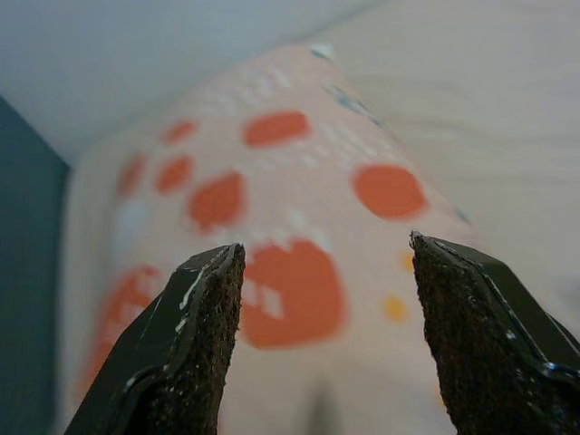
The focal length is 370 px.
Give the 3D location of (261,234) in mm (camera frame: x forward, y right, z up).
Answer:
(245, -20, -11)

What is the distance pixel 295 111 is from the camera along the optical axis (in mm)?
342

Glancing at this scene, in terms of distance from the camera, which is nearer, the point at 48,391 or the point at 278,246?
the point at 278,246

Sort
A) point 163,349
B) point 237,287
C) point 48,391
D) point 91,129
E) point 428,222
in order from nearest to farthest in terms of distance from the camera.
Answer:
point 163,349 < point 237,287 < point 428,222 < point 48,391 < point 91,129

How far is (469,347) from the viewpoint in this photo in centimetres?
7.4

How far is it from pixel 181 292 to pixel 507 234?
0.387 meters

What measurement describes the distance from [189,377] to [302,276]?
15.6 cm

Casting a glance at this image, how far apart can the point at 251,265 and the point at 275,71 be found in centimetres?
27.2

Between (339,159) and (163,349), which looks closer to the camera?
(163,349)

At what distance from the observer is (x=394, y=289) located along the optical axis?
0.687 ft

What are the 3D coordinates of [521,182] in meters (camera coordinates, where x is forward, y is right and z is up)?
(0.414, 0.262, 0.040)

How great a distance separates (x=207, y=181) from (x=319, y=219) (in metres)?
0.108

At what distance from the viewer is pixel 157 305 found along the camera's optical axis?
0.072m

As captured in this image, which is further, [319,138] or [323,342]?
[319,138]

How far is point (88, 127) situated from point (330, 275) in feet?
2.671

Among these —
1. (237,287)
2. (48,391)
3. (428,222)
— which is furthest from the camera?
(48,391)

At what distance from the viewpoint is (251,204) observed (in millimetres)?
265

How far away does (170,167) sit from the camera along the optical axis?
0.339 meters

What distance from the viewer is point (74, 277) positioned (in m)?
0.538

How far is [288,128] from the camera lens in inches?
12.62

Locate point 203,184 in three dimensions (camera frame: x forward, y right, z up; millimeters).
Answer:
(300, -71, 27)

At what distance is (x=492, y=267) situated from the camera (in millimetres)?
76

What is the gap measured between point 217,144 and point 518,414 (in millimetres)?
310
